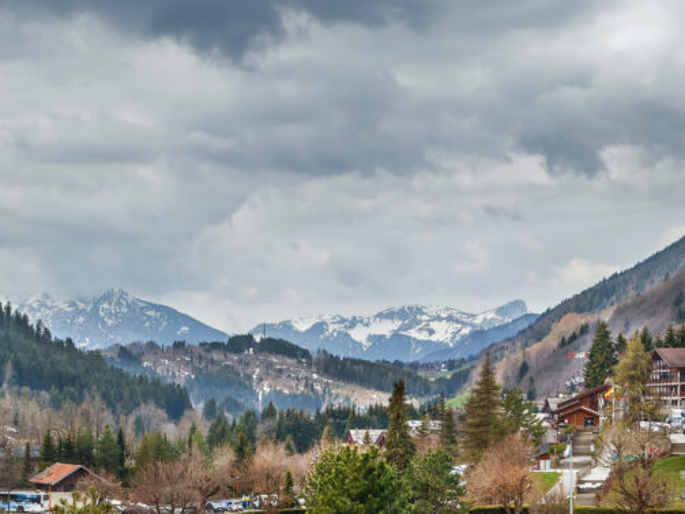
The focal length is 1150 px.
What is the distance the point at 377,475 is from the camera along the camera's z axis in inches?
1441

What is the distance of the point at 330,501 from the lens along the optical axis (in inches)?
1389

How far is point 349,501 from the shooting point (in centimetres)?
3528

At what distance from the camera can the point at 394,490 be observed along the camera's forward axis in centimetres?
3711

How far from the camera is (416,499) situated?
79.3m
